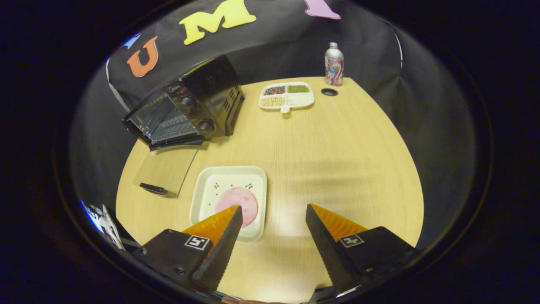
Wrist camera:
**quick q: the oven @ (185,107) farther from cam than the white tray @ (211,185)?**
no

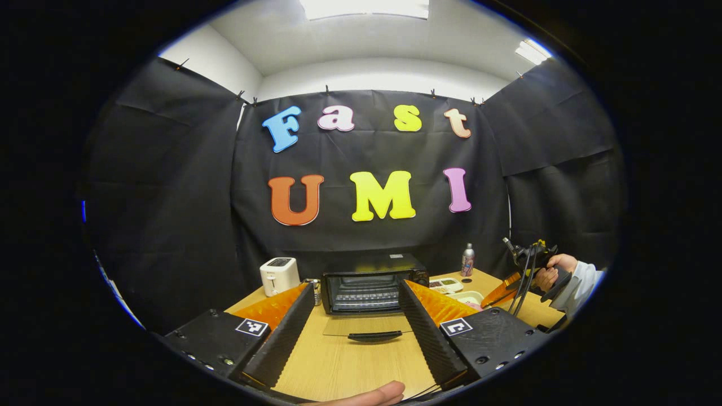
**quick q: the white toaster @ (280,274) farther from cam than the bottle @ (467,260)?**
no

